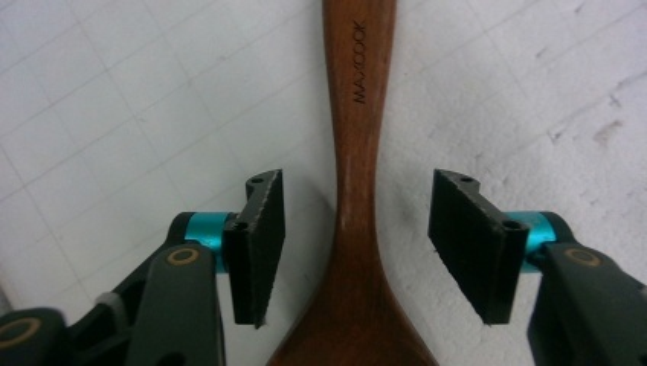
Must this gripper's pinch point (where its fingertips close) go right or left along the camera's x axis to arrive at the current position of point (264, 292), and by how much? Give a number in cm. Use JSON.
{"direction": "left", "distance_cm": 2.2}

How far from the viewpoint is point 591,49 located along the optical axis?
108 mm

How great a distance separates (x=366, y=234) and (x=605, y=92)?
9.3 centimetres

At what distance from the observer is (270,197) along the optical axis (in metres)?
0.082

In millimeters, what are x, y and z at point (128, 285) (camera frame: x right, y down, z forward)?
(-38, 20, 64)

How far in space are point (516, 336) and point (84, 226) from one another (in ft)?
0.502

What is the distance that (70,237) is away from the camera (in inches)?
4.62

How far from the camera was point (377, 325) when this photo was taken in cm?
8.8

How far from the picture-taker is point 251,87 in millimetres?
113

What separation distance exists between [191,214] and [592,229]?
123 millimetres

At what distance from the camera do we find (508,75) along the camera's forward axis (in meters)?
0.109

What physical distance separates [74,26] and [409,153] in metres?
0.125

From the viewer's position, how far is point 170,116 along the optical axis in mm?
114

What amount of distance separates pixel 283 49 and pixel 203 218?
0.065m

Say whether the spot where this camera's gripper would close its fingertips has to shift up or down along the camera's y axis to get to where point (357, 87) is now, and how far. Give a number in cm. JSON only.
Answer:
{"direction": "up", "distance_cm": 3.5}

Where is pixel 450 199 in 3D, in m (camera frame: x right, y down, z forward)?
(0.031, 0.004, 0.080)

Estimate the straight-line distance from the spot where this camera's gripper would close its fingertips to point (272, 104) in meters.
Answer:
0.042

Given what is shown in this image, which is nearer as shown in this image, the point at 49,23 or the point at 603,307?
the point at 603,307

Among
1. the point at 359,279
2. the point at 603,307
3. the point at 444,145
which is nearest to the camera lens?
the point at 603,307

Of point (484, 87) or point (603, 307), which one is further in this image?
point (484, 87)

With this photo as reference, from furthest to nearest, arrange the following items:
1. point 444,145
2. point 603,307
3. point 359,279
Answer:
point 444,145
point 359,279
point 603,307

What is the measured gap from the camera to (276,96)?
11.2 centimetres

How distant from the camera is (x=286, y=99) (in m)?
0.112

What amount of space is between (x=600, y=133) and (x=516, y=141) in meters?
0.027

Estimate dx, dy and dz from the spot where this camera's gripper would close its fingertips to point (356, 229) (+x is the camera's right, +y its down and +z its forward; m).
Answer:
(0.000, 0.006, -0.022)

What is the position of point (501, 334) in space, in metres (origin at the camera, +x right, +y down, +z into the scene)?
(0.059, 0.051, 0.109)
